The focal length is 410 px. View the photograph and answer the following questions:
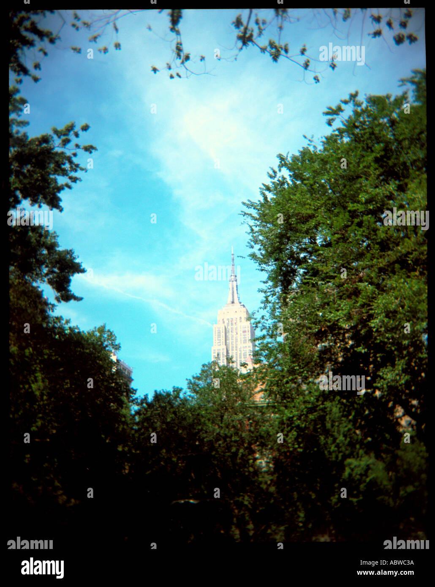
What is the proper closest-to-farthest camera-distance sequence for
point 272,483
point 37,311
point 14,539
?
point 14,539
point 37,311
point 272,483

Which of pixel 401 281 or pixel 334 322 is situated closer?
pixel 401 281

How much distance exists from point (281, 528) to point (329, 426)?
15.7 feet

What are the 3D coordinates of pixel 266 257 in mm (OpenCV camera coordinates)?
(2571, -1865, 21250)

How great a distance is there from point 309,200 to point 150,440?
13377mm

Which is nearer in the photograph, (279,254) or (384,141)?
(384,141)

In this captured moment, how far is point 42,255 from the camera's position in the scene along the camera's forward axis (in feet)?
41.8

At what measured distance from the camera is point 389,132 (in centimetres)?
1647

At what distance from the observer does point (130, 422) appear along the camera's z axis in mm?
20094

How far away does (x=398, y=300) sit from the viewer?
42.1ft

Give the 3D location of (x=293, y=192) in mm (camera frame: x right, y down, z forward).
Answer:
(3794, -5034, 20234)

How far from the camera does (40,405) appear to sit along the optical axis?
13688 millimetres

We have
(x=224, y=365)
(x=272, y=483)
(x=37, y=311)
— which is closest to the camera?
(x=37, y=311)

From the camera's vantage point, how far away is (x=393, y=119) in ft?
52.1

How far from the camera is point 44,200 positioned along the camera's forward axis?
1282 centimetres

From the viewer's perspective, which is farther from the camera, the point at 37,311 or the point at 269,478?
the point at 269,478

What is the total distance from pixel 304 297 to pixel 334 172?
5.59 m

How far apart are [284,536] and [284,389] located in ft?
20.1

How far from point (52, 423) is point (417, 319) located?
12655 millimetres

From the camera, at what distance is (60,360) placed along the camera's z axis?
607 inches

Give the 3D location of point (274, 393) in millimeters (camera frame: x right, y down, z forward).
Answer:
(2615, 4618, 18719)

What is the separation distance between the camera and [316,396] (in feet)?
57.0
